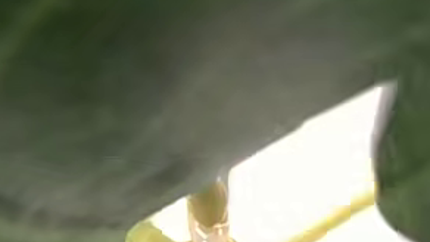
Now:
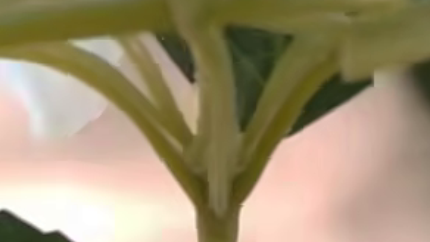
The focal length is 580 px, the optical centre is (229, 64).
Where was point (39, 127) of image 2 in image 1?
out of view
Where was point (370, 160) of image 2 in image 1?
out of view
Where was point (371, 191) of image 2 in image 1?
out of view
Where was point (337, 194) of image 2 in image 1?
out of view
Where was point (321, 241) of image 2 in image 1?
out of view
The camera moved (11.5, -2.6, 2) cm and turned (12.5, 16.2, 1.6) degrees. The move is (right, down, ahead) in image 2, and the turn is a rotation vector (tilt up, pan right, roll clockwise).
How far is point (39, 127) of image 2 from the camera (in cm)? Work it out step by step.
In image 1: out of view, so can't triangulate
Estimated depth ~ 13.9 cm
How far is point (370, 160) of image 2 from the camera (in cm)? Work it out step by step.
In image 1: out of view, so can't triangulate
Estimated depth ~ 15.2 cm
